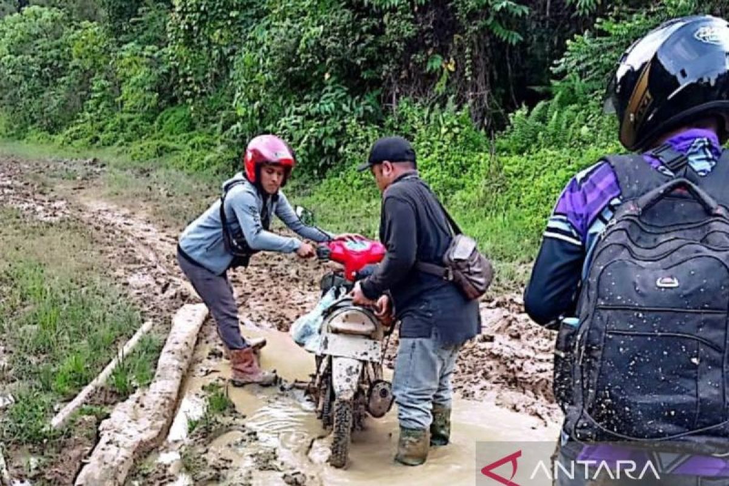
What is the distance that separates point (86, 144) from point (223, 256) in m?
16.8

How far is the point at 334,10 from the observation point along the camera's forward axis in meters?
13.6

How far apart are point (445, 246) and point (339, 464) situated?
1.35 m

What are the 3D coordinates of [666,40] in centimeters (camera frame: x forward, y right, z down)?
(205, 75, -51)

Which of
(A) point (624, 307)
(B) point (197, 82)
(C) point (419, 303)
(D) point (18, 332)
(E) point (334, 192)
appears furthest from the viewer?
(B) point (197, 82)

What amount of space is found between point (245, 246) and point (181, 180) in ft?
32.0

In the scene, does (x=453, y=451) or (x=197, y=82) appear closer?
(x=453, y=451)

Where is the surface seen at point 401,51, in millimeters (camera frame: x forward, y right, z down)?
(13055, 584, -3034)

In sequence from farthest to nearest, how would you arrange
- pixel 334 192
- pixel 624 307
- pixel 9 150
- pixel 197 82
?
pixel 9 150 → pixel 197 82 → pixel 334 192 → pixel 624 307

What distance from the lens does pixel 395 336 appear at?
691 centimetres

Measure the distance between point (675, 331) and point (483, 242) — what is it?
23.5 ft

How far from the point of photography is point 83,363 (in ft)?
18.6

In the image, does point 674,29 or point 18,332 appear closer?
point 674,29

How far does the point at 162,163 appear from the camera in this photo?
1730cm

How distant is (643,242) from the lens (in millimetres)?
1884

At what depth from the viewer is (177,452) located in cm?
472

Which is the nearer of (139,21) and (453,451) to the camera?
(453,451)

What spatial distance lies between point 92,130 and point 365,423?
18596 mm

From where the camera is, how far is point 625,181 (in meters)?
2.00

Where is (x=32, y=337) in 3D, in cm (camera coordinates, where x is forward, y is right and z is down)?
(618, -250, 71)

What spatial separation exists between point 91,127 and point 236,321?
17.7 m

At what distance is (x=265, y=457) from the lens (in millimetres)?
4742

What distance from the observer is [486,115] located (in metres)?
12.8
